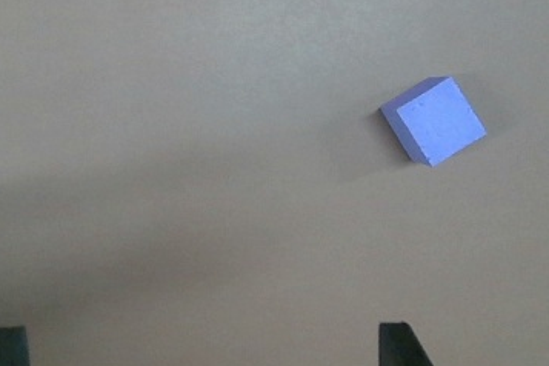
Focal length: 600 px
Am I right that the blue block at (434, 122) is wider than 4.2 centimetres? Yep.
What is the depth value of the blue block at (434, 122)? Reply in plain English. From where the picture was taken, the blue block at (434, 122) is about 52.9 centimetres away.
